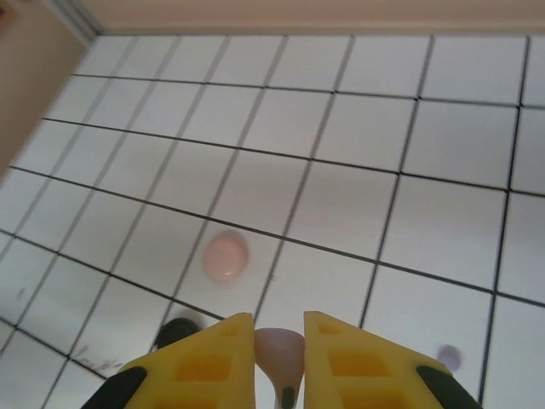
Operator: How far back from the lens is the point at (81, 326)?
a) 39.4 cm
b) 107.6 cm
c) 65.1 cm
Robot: a
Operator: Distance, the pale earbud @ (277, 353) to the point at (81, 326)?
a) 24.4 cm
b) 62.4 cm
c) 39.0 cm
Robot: c
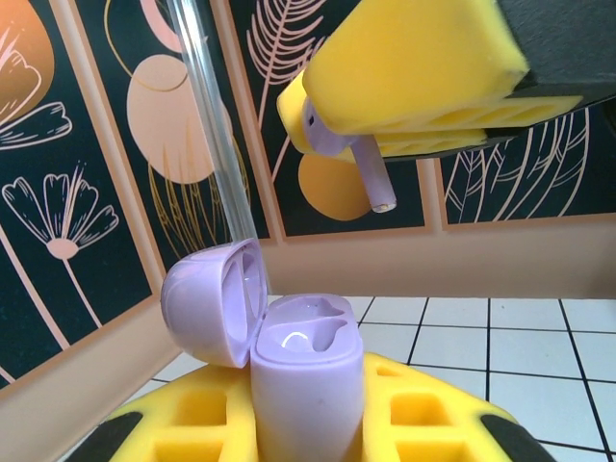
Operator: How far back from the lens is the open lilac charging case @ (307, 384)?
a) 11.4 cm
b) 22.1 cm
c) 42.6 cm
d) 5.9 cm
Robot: d
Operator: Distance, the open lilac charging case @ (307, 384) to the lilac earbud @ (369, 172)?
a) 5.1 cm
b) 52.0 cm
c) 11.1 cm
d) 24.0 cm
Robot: a
